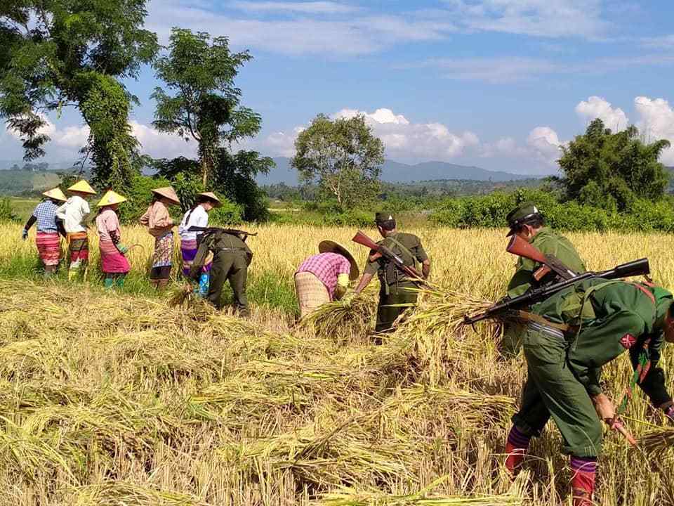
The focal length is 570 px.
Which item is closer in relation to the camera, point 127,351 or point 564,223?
point 127,351

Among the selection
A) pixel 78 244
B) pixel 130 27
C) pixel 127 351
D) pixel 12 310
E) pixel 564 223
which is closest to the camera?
pixel 127 351

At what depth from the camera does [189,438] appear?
3312mm

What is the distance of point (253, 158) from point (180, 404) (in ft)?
81.0

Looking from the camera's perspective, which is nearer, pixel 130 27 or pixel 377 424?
pixel 377 424

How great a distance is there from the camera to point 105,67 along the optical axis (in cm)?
2462

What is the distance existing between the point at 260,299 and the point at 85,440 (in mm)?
4592

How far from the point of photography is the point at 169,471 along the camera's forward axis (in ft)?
9.52

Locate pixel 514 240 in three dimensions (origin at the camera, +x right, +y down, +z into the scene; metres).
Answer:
(1.02, -0.07, 3.28)

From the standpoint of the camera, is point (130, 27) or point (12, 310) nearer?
point (12, 310)

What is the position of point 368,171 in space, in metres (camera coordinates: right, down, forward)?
(2.40, -6.13, 42.62)

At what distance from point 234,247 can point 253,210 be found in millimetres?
21939

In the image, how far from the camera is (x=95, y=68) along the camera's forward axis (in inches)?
968

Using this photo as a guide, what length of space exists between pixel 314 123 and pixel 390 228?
121 ft

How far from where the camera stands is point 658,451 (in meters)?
2.88

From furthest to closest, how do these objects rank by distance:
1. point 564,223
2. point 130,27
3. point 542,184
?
point 542,184
point 130,27
point 564,223

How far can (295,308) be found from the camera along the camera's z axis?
23.6ft

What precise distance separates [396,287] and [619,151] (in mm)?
27752

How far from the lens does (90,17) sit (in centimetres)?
2298

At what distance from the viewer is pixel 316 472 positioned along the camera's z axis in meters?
2.91

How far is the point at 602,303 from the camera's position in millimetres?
2605

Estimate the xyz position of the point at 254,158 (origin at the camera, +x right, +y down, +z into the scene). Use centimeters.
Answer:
(-400, -458, 2756)

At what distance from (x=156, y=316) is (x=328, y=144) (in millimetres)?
36372
